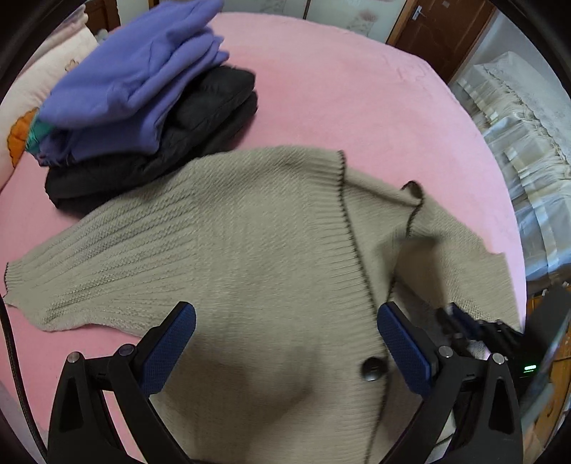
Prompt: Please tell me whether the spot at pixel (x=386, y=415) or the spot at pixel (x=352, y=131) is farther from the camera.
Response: the spot at pixel (x=352, y=131)

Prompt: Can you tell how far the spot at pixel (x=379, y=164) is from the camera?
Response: 315mm

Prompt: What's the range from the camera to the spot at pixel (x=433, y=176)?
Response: 334mm

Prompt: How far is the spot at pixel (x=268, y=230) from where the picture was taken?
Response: 229mm

